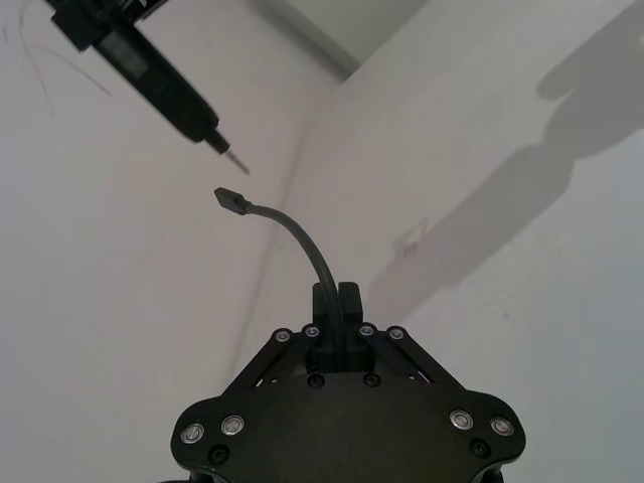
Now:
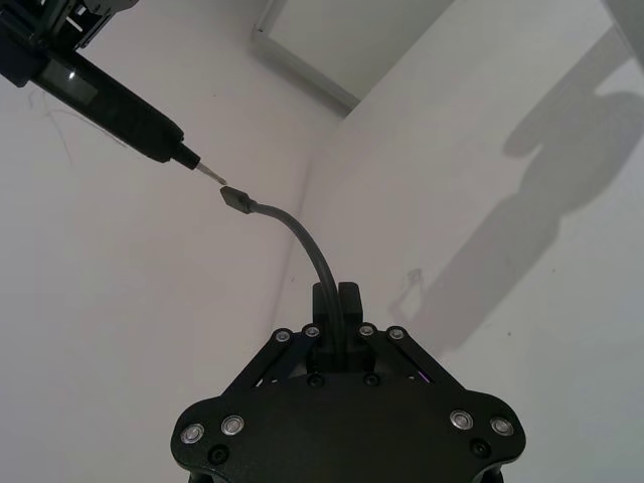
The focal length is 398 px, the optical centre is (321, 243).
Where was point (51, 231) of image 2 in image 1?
[31, 182]
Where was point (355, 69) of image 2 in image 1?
[359, 33]
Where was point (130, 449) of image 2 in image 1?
[109, 409]
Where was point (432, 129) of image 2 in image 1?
[437, 100]
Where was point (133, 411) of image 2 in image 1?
[113, 371]
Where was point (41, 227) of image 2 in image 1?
[20, 177]
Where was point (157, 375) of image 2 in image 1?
[139, 337]
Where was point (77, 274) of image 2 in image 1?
[58, 228]
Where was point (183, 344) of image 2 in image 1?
[167, 307]
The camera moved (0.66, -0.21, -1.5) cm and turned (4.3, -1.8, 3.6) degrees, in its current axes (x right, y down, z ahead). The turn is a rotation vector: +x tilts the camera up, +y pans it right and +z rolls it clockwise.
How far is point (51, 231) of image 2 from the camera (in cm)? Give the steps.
Match in image 1: (31, 182)
Lens distortion: small
With the camera's turn undone = (31, 182) rotated by (-4.3, 1.8, -3.6) degrees = (49, 231)
Parallax in x = 49 - 51 = -2 px, too small to triangulate
Estimated depth ~ 53.5 cm
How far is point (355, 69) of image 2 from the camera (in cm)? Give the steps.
Match in image 1: (359, 33)
Lens distortion: small
With the camera's turn undone = (359, 33) rotated by (-4.3, 1.8, -3.6) degrees = (358, 67)
Parallax in x = 358 - 355 = 3 px, too small to triangulate
Estimated depth ~ 104.6 cm
